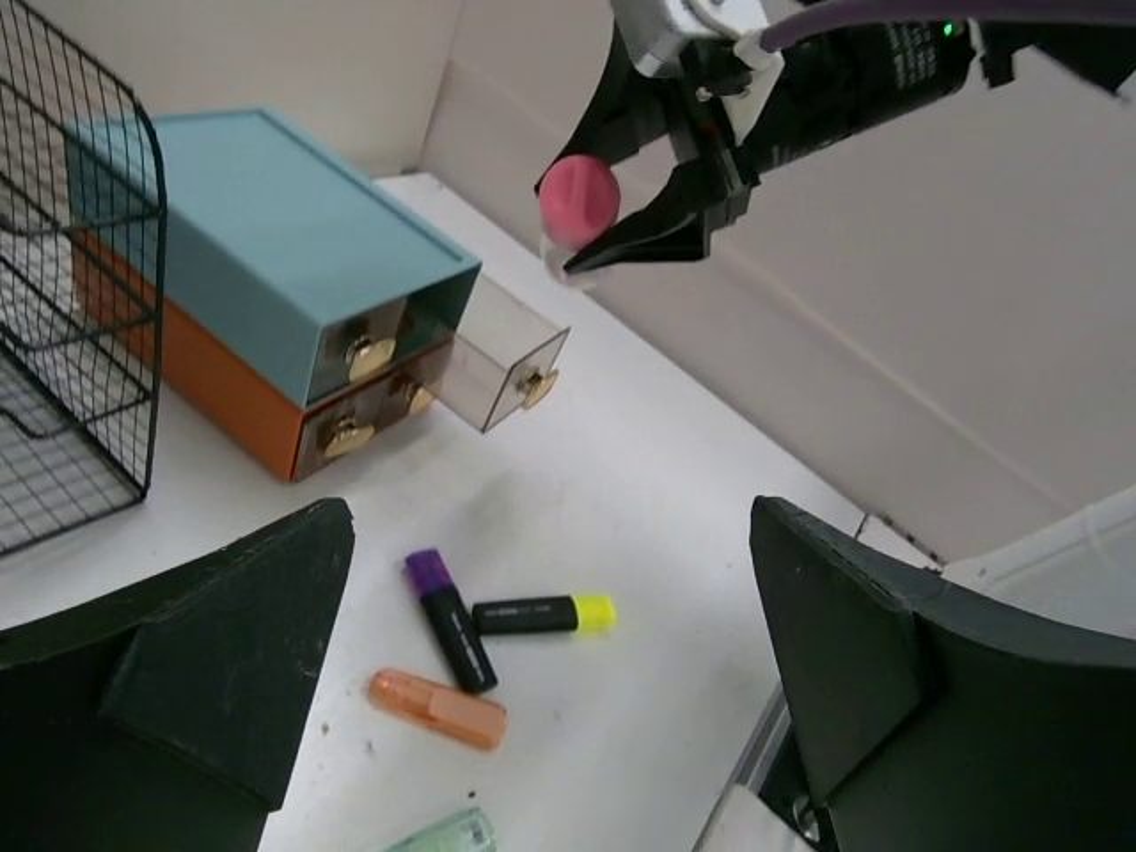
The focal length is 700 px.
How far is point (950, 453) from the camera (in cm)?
71.0
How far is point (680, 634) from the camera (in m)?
0.543
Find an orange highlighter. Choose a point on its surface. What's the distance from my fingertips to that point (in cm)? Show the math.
Where the fingertips would meet: at (545, 512), depth ≈ 14.9 cm
Orange highlighter: at (423, 702), depth ≈ 41.3 cm
Ahead = object depth − fingertip depth = 41.3 − 14.9 = 26.4 cm
Right of the fingertips ≈ -8.3 cm
Down from the fingertips ≈ 14.2 cm
Total distance = √(ahead² + right² + down²) = √(26.4² + (-8.3)² + 14.2²) = 31.1 cm
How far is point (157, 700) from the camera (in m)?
0.081
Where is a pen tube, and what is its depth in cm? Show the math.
Pixel: (439, 599)
Edge pixels: (419, 553), (482, 692)
Size in the image = √((482 − 419)² + (692 − 553)²) = 153 px
True size ≈ 10.4 cm
Depth = focal length × true size / size in the image = 700 × 10.4 / 153 = 47.6 cm
